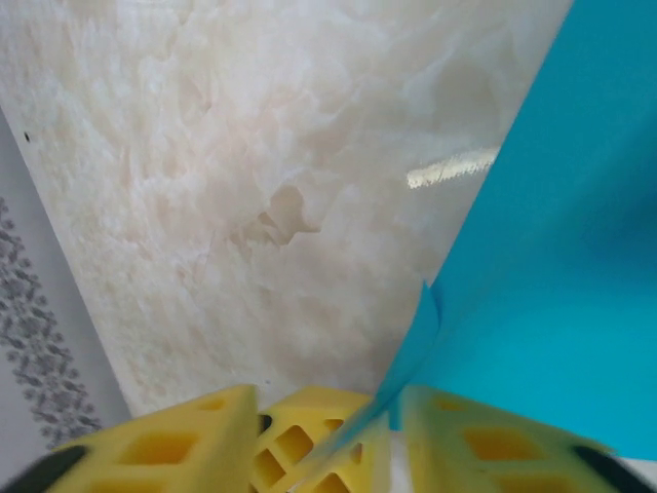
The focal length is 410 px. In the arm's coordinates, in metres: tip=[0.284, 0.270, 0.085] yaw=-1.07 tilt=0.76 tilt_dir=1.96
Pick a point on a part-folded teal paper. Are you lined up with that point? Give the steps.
Part-folded teal paper: pixel (544, 290)
Spot straight below the gripper: (474, 293)
Offset right in the picture: about 0.023 m
Offset up in the picture: about 0.009 m
Picture right, in the arm's axes = (cos(yaw), sin(yaw)) = (cos(-1.07), sin(-1.07)) = (0.480, -0.877)
Picture up, in the arm's axes = (-sin(yaw), cos(yaw)) = (0.877, 0.480)
Move = offset right * picture right + offset up * picture up = 0.023 * (0.480, -0.877) + 0.009 * (0.877, 0.480) = (0.019, -0.016) m
New position = tip + move = (0.284, 0.270) + (0.019, -0.016) = (0.303, 0.254) m
Distance to move = sqrt(0.019^2 + (-0.016)^2) = 0.025 m
Lined up (within 0.02 m)? 0.025 >= 0.02, so no
